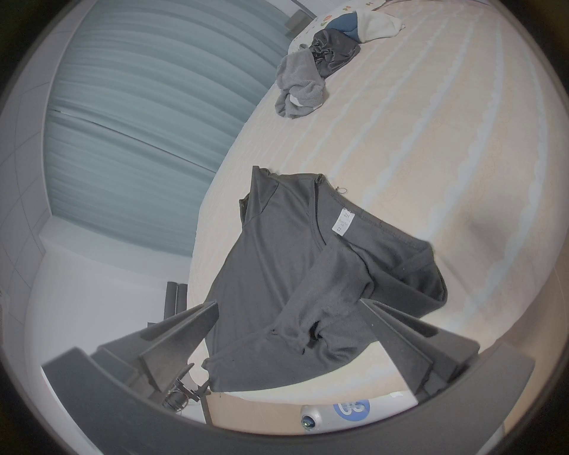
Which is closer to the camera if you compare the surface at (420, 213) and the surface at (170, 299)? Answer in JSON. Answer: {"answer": "surface at (420, 213)"}
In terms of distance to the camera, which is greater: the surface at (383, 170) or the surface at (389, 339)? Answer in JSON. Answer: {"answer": "surface at (383, 170)"}
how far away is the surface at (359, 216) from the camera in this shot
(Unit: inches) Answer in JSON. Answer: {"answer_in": 6.9}
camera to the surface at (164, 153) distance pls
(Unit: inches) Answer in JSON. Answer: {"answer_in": 45.4}
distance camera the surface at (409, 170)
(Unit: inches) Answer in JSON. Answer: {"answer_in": 5.4}
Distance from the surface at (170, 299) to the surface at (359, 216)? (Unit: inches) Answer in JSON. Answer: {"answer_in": 97.4}
